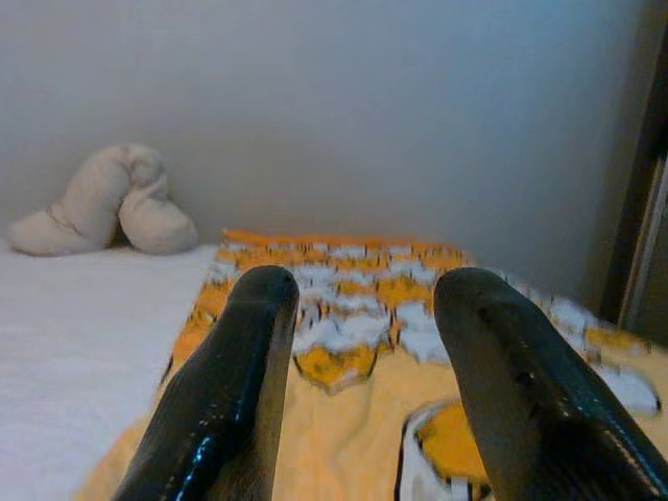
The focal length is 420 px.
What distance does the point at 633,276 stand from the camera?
1.39m

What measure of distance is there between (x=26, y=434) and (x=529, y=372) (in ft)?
1.78

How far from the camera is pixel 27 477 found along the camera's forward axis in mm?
388

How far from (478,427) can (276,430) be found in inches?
1.61

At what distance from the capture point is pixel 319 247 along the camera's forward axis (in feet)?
4.15

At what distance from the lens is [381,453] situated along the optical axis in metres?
0.41

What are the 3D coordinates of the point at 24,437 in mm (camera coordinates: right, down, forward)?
(-321, 198, 437)

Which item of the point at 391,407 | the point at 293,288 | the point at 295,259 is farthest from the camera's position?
the point at 295,259

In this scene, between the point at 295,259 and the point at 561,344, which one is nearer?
the point at 561,344

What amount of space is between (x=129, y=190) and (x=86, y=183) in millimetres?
106

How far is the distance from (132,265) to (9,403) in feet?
1.85

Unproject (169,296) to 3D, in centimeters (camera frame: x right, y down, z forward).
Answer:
(-32.5, 9.9, 83.1)

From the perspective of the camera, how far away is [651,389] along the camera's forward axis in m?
0.57

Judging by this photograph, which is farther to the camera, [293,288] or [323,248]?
[323,248]

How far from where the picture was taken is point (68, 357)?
1.968 feet

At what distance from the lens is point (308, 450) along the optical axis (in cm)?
41.0

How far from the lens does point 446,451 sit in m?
0.42
